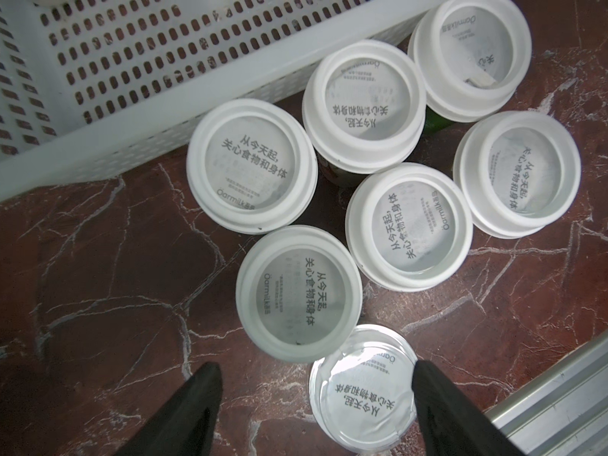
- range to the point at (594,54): 23.0 cm
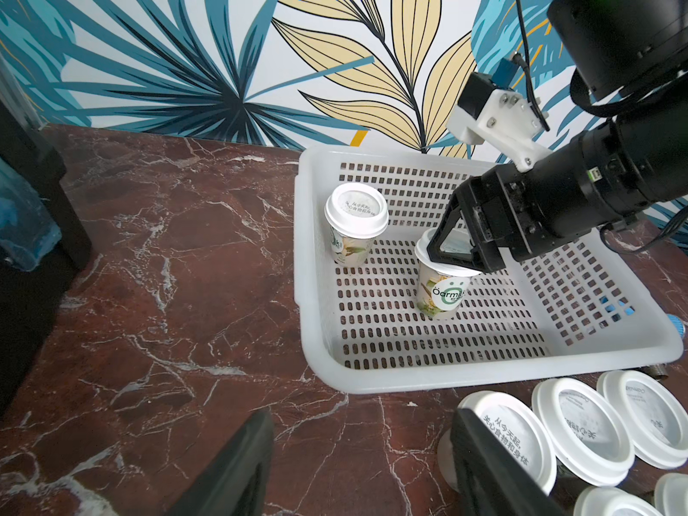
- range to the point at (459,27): 44.1 cm
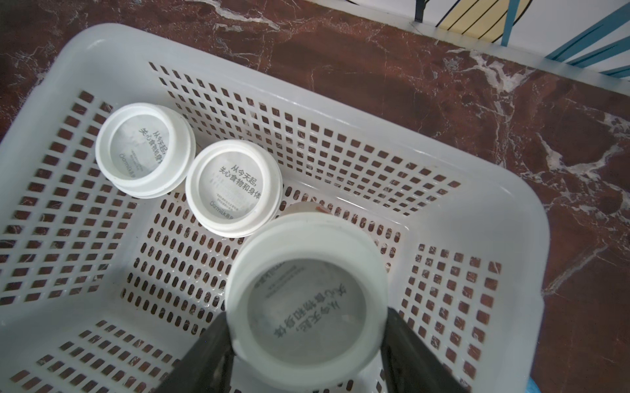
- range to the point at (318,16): 27.7 cm
